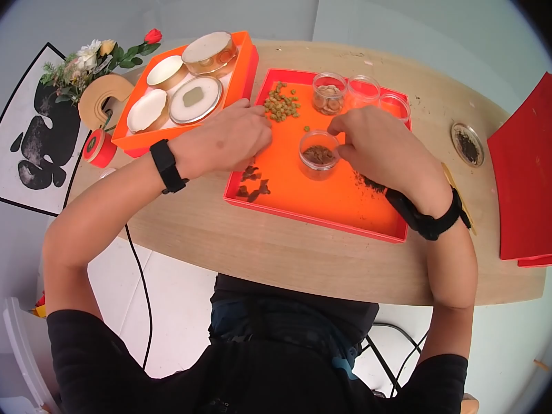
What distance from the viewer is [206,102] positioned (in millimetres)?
328

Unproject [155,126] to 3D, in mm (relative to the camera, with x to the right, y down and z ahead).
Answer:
(-242, -168, 359)

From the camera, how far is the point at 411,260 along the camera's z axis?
30.6 centimetres

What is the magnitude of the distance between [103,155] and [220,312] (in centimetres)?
55.4

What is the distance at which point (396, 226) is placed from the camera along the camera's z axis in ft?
1.04

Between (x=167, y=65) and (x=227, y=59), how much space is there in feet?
0.57

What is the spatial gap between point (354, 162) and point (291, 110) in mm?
214

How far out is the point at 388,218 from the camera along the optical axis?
32.2 cm

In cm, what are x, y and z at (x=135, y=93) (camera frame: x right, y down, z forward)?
(-33.5, -28.4, 38.0)

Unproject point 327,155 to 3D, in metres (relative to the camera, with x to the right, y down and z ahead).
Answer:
(0.086, -0.085, 0.341)

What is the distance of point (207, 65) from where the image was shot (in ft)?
1.12

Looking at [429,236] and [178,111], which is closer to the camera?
[429,236]

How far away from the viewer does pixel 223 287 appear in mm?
577

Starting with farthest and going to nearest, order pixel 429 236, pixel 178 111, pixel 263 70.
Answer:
pixel 263 70 > pixel 178 111 > pixel 429 236

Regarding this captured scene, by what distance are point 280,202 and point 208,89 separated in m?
0.25

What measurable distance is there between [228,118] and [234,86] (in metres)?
0.12

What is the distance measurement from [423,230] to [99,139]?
0.69 metres

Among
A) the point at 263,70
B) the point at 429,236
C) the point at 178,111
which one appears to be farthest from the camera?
the point at 263,70

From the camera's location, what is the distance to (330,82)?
369mm

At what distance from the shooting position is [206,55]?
1.056 feet

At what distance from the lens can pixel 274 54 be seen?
44.6cm

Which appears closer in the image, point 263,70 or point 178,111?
point 178,111
